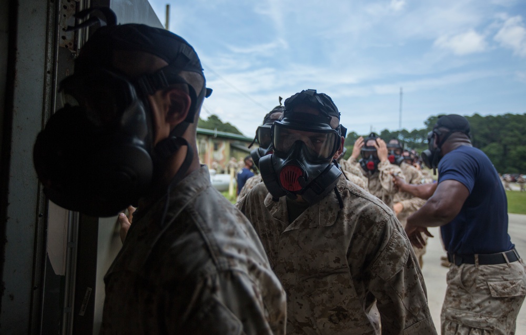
How far away from the viewer does the navy blue t-shirt at (x=478, y=204) sit in centimeters?
=> 190
